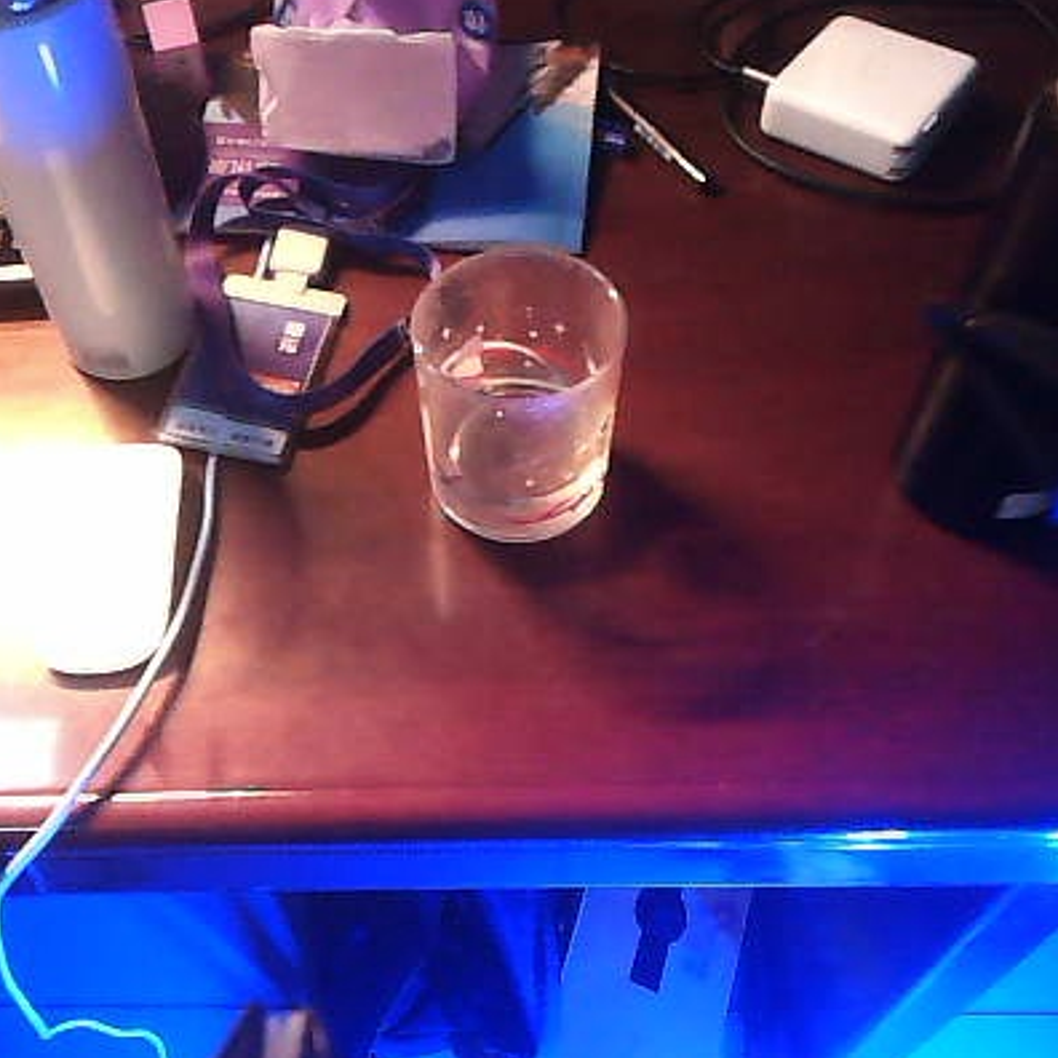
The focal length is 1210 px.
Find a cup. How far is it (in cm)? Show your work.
Position in the image: (516, 327)
Edges: (518, 247), (518, 541)
Size in pixels = 541 − 247 = 294 px
Real size ≈ 11.5 cm
Distance = focal length × real size ÷ size in pixels = 1210 × 11.5 ÷ 294 = 47.3 cm
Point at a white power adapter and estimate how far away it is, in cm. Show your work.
Position in the image: (866, 97)
Edges: (784, 69), (946, 123)
Size in pixels = √((946 − 784)² + (123 − 69)²) = 171 px
Real size ≈ 8.3 cm
Distance = focal length × real size ÷ size in pixels = 1210 × 8.3 ÷ 171 = 58.7 cm
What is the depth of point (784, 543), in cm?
48.7
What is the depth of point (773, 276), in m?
0.572
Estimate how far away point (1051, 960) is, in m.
1.234
